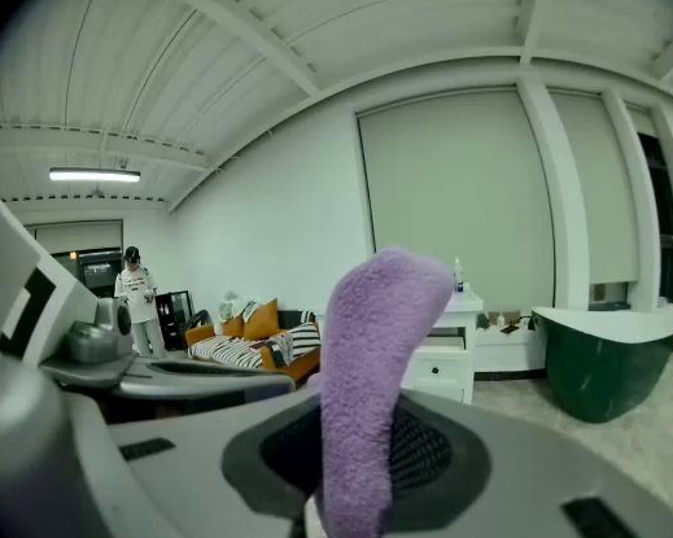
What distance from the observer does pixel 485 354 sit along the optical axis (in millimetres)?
1167

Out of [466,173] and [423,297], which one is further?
[466,173]

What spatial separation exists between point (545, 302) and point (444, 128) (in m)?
1.741

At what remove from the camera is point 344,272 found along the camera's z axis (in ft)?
5.563

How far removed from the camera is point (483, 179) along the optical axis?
50.70 inches

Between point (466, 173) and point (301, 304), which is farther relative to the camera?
point (301, 304)

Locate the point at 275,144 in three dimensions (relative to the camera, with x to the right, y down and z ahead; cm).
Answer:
(-70.5, -139.7, 202.9)

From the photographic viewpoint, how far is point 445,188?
1437 millimetres

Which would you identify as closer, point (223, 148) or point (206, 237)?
point (223, 148)

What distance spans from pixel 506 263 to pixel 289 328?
205.8 centimetres

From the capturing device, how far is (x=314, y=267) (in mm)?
1837

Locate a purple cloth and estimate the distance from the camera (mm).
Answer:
(367, 368), 72 mm

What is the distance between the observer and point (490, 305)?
1.316 meters

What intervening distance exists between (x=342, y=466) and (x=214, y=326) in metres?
2.869

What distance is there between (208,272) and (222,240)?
2.076 ft

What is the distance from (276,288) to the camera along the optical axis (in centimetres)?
208.2

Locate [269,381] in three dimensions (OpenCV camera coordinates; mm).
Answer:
(-42, 67, 106)

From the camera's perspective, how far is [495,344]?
113.1 centimetres
